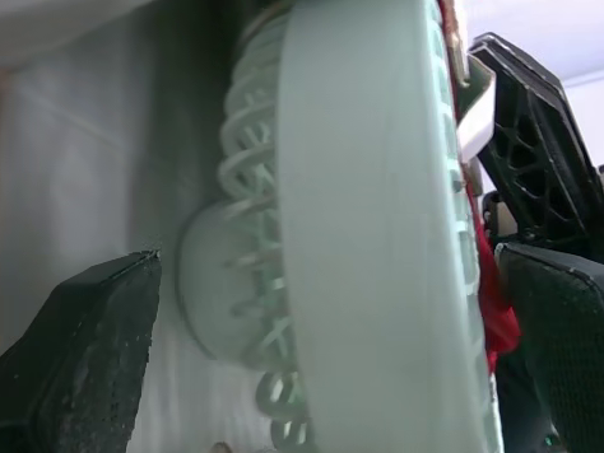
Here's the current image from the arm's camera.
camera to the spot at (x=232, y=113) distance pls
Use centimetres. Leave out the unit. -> 8.0
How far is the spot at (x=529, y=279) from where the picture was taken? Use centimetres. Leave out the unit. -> 8.7
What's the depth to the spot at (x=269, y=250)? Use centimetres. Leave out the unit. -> 7.4
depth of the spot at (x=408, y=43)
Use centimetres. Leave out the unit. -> 7.2
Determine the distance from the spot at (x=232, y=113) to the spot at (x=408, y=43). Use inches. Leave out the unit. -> 1.1
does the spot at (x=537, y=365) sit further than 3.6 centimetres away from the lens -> Yes
